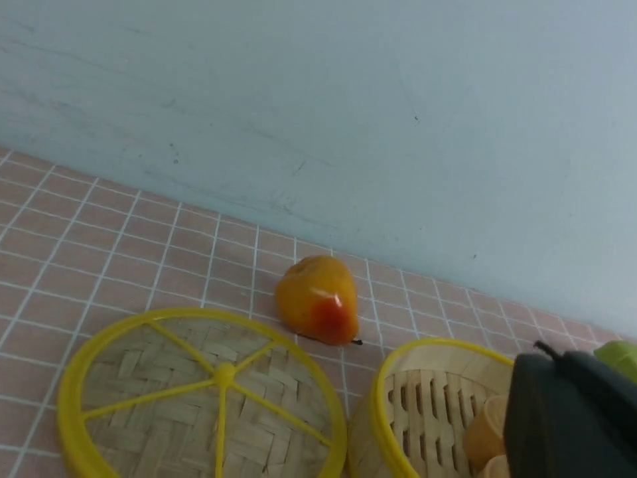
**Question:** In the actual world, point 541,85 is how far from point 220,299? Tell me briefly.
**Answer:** The vector from point 541,85 to point 220,299 has a length of 41.6 cm.

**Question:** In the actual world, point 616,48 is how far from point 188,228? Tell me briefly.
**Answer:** The vector from point 616,48 to point 188,228 has a length of 50.3 cm.

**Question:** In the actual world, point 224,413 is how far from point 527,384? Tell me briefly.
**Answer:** The vector from point 224,413 to point 527,384 has a length of 35.3 cm.

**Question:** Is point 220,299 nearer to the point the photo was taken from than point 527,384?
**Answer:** Nope

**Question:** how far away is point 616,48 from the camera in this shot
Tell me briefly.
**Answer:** Relative to the camera, point 616,48 sits at a depth of 64.4 cm.

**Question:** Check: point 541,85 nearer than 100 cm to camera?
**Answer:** Yep

